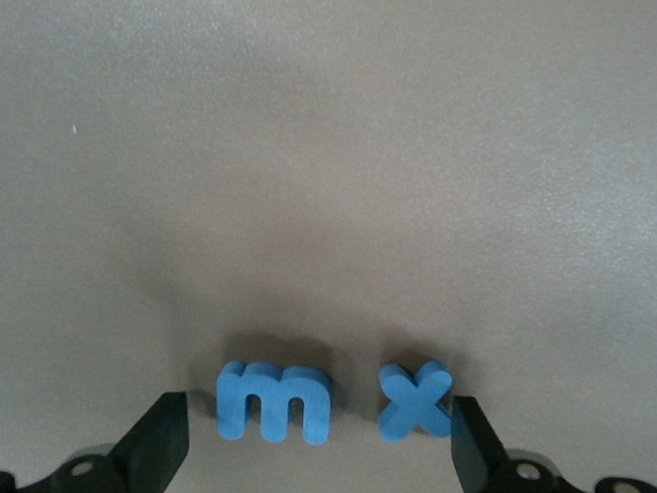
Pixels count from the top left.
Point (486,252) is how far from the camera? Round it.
5 inches.
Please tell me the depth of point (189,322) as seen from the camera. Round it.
6 inches.
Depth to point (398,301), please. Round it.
6 inches.
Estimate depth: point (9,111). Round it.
5 inches.
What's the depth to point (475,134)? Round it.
5 inches.
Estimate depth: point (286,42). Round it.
5 inches.
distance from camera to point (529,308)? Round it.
5 inches.
